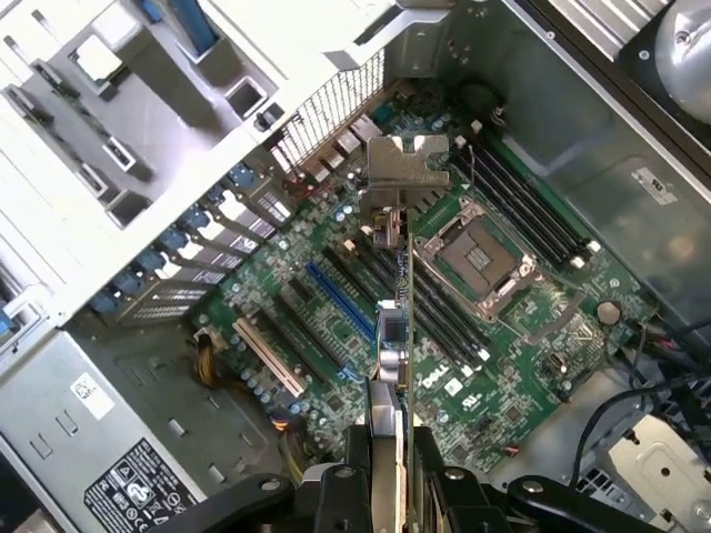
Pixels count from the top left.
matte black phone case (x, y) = not in this picture
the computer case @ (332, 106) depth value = 309 millimetres
